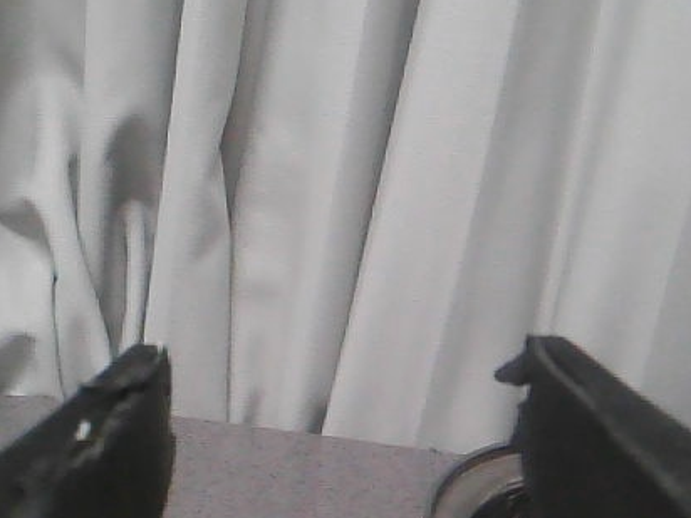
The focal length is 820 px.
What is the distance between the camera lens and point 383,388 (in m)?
0.699

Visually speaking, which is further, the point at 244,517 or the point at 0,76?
the point at 0,76

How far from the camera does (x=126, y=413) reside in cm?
9.2

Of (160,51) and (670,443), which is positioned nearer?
(670,443)

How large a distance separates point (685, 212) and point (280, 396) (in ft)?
1.192

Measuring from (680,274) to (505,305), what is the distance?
13.9 cm

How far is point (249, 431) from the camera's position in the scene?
28.26 inches

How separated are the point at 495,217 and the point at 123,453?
23.39 inches

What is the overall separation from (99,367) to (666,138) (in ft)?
1.615

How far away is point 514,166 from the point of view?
26.01 inches

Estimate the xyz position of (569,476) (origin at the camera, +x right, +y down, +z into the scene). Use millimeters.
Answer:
(26, 25, 98)

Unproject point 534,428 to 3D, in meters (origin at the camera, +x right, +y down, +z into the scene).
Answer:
(0.024, 0.022, 0.109)

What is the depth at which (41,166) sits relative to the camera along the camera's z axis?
675 millimetres

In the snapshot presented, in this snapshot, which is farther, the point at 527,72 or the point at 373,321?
the point at 373,321

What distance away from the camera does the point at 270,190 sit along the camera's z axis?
0.684 m

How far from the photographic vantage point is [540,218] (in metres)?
0.688

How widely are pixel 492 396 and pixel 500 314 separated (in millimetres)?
72

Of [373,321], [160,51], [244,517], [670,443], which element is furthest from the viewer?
[373,321]

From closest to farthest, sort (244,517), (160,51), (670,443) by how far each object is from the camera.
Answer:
(670,443)
(244,517)
(160,51)

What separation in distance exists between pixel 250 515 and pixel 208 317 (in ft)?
0.547

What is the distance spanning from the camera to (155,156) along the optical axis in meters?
0.665

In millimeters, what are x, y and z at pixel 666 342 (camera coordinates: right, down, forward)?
(261, 68, 683)

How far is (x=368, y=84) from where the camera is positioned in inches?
25.16
